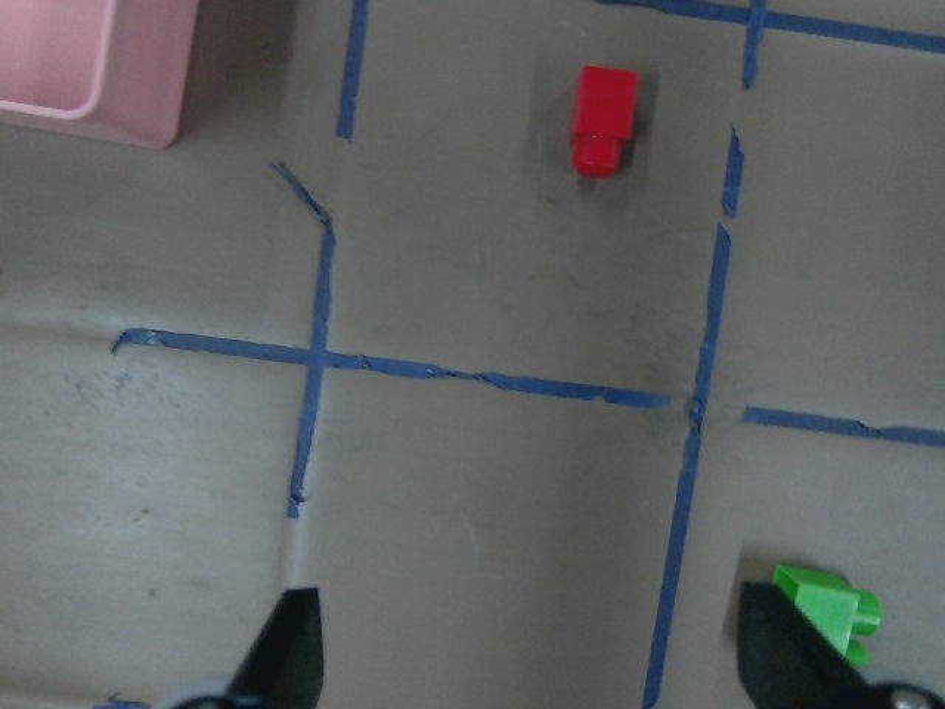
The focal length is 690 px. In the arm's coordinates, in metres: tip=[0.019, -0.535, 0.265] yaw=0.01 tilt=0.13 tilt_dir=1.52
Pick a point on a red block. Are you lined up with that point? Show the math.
Red block: at (601, 132)
Going straight down, the gripper lands at: (493, 454)
Gap right in the image ~ 0.063 m
Gap up in the image ~ 0.184 m
Image right, in the arm's axes = (cos(yaw), sin(yaw)) = (cos(0.01), sin(0.01)) = (1.000, 0.010)
Image up, in the arm's axes = (-sin(yaw), cos(yaw)) = (-0.010, 1.000)
Move = gap right * image right + gap up * image up = 0.063 * (1.000, 0.010) + 0.184 * (-0.010, 1.000) = (0.061, 0.185) m
New position = tip + move = (0.019, -0.535) + (0.061, 0.185) = (0.080, -0.350) m
Length of the move = sqrt(0.061**2 + 0.185**2) = 0.195 m
Lined up (within 0.02 m)? 0.195 >= 0.02, so no
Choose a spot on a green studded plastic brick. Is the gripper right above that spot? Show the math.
Green studded plastic brick: at (842, 612)
Going straight down, the gripper lands at: (493, 454)
Gap right in the image ~ 0.201 m
Gap up in the image ~ -0.093 m
Image right, in the arm's axes = (cos(yaw), sin(yaw)) = (cos(0.01), sin(0.01)) = (1.000, 0.010)
Image up, in the arm's axes = (-sin(yaw), cos(yaw)) = (-0.010, 1.000)
Move = gap right * image right + gap up * image up = 0.201 * (1.000, 0.010) + (-0.093) * (-0.010, 1.000) = (0.202, -0.091) m
New position = tip + move = (0.019, -0.535) + (0.202, -0.091) = (0.221, -0.626) m
Length of the move = sqrt(0.202**2 + (-0.091)**2) = 0.222 m
Lined up (within 0.02 m)? 0.222 >= 0.02, so no
